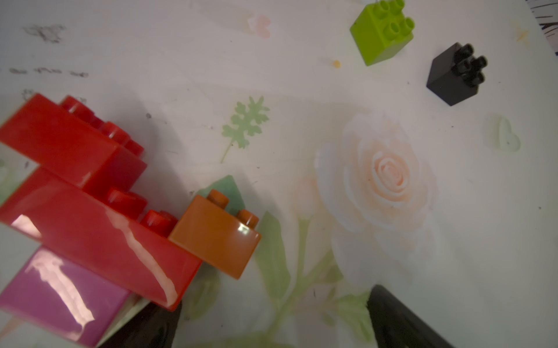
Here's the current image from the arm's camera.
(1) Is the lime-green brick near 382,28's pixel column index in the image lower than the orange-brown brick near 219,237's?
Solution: No
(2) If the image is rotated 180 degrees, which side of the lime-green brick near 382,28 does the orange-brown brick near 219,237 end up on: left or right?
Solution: Right
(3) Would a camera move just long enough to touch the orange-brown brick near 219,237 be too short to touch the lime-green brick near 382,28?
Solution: Yes
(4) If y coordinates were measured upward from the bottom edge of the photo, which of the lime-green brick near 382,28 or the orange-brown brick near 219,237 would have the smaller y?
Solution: The orange-brown brick
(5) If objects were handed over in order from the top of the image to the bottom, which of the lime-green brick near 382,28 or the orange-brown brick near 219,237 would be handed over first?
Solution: The lime-green brick
